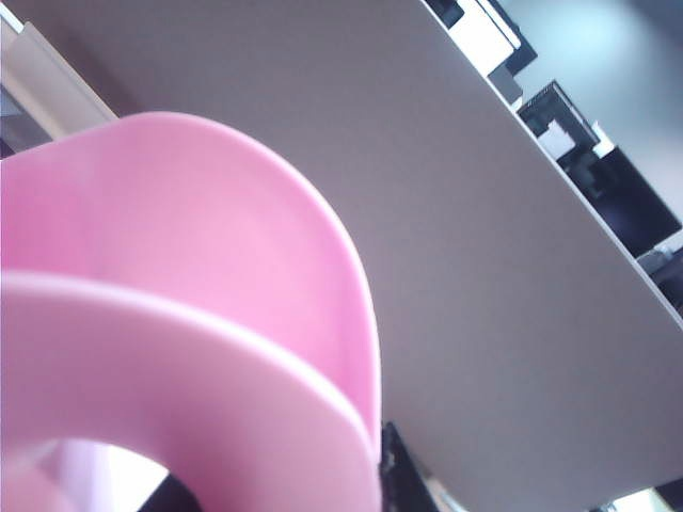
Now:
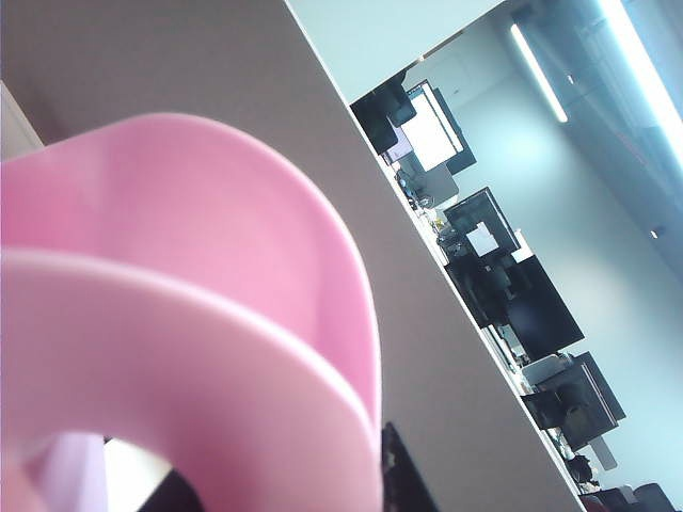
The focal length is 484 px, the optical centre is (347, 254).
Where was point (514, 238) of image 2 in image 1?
[592, 132]
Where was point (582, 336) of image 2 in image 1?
[678, 228]
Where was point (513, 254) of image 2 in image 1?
[594, 149]
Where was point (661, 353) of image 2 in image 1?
out of view
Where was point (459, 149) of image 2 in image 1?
[517, 46]
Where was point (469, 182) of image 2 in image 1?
[532, 81]
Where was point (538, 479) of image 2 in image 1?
[663, 345]
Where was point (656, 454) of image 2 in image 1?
out of view
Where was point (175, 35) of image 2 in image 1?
out of view
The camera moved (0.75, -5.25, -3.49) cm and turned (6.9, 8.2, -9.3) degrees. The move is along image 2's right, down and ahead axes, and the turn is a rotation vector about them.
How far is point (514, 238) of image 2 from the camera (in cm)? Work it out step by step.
Same point in image 1: (592, 132)
Lens distortion: small
Corrected for the turn = (592, 132) rotated by (-6.9, -8.2, 9.3) degrees = (518, 230)
Shift in y = 230 - 238 = -8 px, too small to triangulate
Depth by eye ≈ 338.6 cm
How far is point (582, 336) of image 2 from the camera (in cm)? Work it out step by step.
Same point in image 1: (678, 228)
Lens distortion: small
Corrected for the turn = (678, 228) rotated by (-6.9, -8.2, 9.3) degrees = (582, 331)
Shift in y = 331 - 336 = -5 px, too small to triangulate
Depth by eye ≈ 339.3 cm
